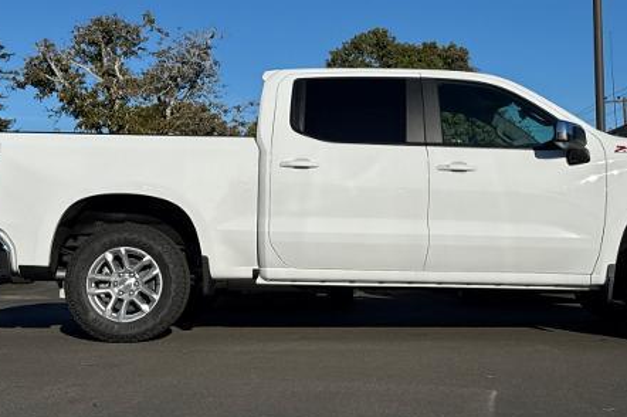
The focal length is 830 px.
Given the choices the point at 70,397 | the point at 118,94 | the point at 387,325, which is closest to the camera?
the point at 70,397

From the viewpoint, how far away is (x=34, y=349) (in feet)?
21.4

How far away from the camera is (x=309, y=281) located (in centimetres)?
639

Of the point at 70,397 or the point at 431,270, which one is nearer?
the point at 70,397

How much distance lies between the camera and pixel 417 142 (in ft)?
20.8

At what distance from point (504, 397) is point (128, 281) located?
3.11m

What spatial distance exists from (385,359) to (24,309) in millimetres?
4935

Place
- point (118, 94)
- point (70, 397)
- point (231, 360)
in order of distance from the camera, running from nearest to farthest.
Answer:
point (70, 397), point (231, 360), point (118, 94)

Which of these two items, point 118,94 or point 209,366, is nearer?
point 209,366

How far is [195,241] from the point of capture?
6724 millimetres

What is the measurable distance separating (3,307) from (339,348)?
4.99 m

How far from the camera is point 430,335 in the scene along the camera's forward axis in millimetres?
6921

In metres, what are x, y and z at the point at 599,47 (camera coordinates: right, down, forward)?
(4.75, -2.67, 13.40)

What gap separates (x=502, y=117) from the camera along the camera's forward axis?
6.42m

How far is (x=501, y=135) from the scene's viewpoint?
20.9ft

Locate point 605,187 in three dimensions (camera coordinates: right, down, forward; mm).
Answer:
(2230, -156, 6204)

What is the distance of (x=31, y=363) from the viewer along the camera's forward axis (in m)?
5.99

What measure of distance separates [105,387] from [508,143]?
340cm

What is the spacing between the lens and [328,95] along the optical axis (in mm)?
6554

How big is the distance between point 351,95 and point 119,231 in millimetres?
2107

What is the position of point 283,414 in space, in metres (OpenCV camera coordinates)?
(-0.16, 1.12, 4.55)

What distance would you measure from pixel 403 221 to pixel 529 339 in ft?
4.91
